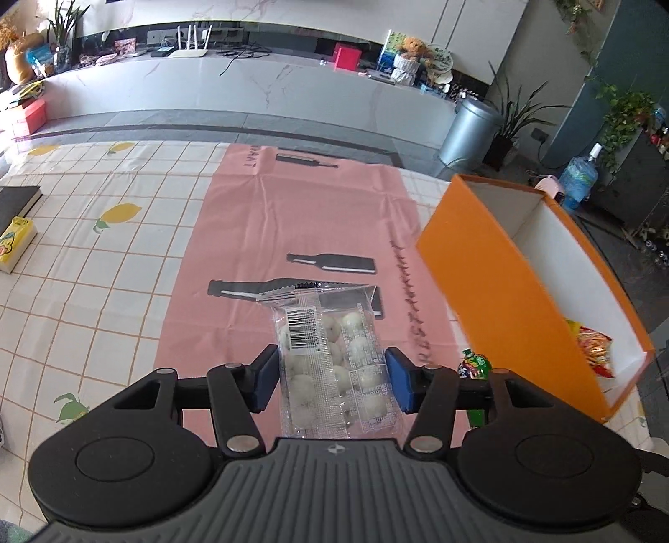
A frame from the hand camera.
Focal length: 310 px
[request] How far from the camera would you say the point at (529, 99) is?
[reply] 144.8 centimetres
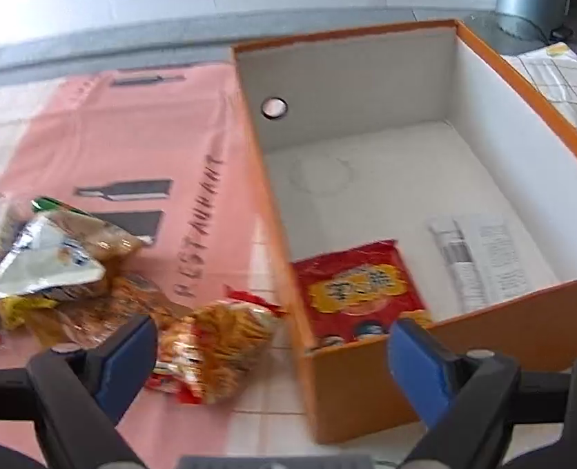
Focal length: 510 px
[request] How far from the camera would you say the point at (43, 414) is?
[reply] 7.3 centimetres
